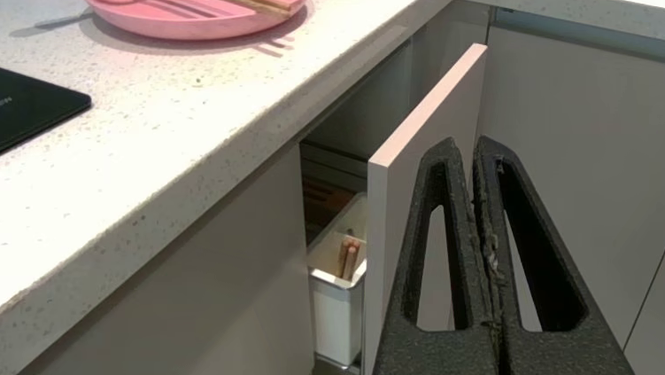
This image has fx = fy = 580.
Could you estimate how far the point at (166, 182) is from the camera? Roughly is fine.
~35 centimeters
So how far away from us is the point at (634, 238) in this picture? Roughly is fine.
~83 centimeters
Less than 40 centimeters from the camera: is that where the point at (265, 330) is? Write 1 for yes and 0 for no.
0
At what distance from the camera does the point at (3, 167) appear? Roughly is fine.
~36 centimeters
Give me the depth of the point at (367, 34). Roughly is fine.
~53 centimeters
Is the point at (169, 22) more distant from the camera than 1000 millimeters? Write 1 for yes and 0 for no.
0
